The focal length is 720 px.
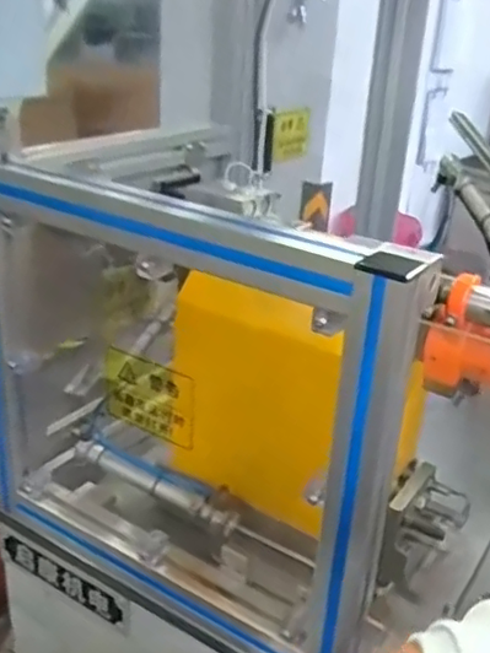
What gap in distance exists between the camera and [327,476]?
571mm

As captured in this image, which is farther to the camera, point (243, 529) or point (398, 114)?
point (398, 114)

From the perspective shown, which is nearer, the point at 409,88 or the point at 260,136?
the point at 260,136

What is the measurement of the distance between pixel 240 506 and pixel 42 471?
23.9 cm

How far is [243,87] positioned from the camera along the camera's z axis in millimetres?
983

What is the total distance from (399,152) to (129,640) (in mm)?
1017

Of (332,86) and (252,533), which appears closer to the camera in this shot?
(252,533)

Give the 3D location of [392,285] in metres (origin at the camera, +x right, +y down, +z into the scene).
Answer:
(0.099, -0.028, 0.482)

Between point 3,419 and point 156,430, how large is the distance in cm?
20.7

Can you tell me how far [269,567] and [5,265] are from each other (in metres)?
0.404

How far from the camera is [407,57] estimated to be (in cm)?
135.6

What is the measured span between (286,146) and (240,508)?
62.9cm

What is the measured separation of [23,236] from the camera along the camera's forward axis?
71.6 cm

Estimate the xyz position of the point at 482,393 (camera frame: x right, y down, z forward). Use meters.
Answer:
(0.393, 0.111, 1.179)

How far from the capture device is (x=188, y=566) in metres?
0.741

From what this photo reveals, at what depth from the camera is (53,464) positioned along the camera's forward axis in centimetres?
86.5

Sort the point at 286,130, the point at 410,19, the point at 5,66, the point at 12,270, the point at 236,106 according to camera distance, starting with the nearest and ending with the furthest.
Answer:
the point at 5,66, the point at 12,270, the point at 236,106, the point at 286,130, the point at 410,19

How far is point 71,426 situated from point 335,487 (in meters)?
0.426

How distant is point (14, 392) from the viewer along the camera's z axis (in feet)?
2.514

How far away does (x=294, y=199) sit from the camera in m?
2.548

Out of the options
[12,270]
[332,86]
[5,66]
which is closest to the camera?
[5,66]

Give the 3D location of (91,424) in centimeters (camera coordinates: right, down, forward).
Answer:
(-18.4, 11.7, 88.3)

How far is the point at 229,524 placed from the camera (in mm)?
758
